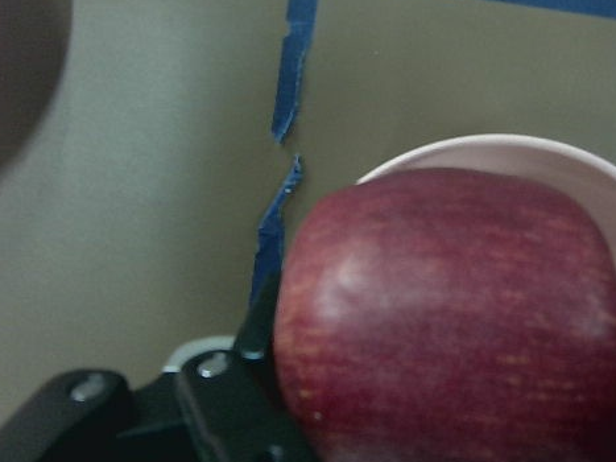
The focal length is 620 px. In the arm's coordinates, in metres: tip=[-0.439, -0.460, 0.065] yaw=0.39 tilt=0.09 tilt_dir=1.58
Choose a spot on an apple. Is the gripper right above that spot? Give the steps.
Apple: at (453, 314)
Going straight down, the gripper lands at: (435, 301)
Gap right in the image: about 0.000 m
Gap up in the image: about 0.014 m, after correcting for the viewing angle (in raw pixels, the point is below the landing spot)
Image right, in the arm's axes = (cos(yaw), sin(yaw)) = (cos(0.39), sin(0.39)) = (0.925, 0.380)
Image up, in the arm's axes = (-sin(yaw), cos(yaw)) = (-0.380, 0.925)
Move = gap right * image right + gap up * image up = 0.000 * (0.925, 0.380) + 0.014 * (-0.380, 0.925) = (-0.005, 0.013) m
Target = tip + move = (-0.439, -0.460) + (-0.005, 0.013) = (-0.444, -0.447) m
Length of the move = sqrt((-0.005)^2 + 0.013^2) = 0.014 m
Lined up (within 0.02 m)? 0.014 < 0.02, so yes
